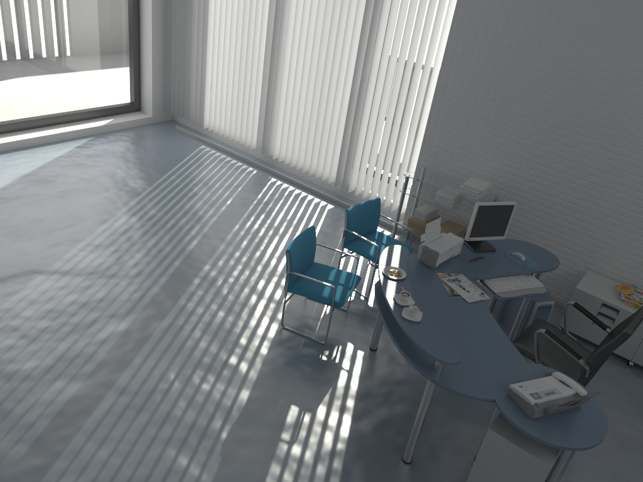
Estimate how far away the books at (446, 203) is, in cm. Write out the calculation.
Edge pixels: (434, 199), (458, 202)
True size ~ 23.4 cm
Size in pixels = sqrt((458 - 434)**2 + (202 - 199)**2) = 24 px
Focal length ~ 560 px
Depth = focal length * true size / size in pixels = 560 * 23.4 / 24 = 546.0 cm
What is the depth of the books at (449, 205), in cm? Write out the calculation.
Edge pixels: (434, 202), (461, 201)
True size ~ 27.0 cm
Size in pixels = sqrt((461 - 434)**2 + (202 - 201)**2) = 27 px
Depth = focal length * true size / size in pixels = 560 * 27.0 / 27 = 560.0 cm
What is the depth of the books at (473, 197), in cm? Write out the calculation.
Edge pixels: (459, 194), (487, 196)
True size ~ 25.8 cm
Size in pixels = sqrt((487 - 459)**2 + (196 - 194)**2) = 28 px
Depth = focal length * true size / size in pixels = 560 * 25.8 / 28 = 516.0 cm
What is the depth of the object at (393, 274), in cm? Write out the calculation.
Edge pixels: (383, 270), (406, 275)
True size ~ 15.9 cm
Size in pixels = sqrt((406 - 383)**2 + (275 - 270)**2) = 24 px
Depth = focal length * true size / size in pixels = 560 * 15.9 / 24 = 371.0 cm
